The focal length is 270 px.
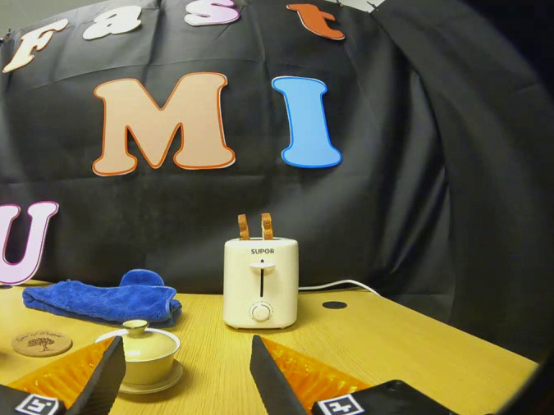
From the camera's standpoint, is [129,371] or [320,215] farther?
[320,215]

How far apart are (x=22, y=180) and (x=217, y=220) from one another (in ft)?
2.110

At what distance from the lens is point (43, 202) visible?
544mm

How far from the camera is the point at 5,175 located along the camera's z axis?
51.0cm

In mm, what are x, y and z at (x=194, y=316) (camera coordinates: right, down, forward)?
(-153, 249, 467)

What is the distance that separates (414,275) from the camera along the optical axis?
67.3 cm

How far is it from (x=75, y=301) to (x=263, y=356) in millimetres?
441

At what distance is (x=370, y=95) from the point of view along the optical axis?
0.735 m

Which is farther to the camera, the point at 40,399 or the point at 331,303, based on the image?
the point at 331,303

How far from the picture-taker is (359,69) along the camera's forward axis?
76.5 centimetres

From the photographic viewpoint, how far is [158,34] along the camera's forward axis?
0.661m

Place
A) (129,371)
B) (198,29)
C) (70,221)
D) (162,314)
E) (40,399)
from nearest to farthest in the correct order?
(40,399) → (129,371) → (162,314) → (70,221) → (198,29)

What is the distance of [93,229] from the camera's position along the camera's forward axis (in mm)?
588

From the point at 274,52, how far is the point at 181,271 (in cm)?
81.1

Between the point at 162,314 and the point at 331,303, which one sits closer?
the point at 162,314

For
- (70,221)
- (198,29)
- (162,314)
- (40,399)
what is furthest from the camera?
(198,29)

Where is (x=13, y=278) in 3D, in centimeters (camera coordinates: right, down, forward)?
(-73.1, 22.5, 44.3)

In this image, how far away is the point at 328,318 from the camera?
46.9 cm

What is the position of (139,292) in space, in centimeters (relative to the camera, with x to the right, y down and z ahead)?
(-25.5, 18.6, 43.0)

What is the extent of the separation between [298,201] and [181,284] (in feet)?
1.314

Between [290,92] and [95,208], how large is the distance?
0.670m

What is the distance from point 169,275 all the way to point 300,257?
0.356m

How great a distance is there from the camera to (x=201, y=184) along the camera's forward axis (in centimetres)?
64.9
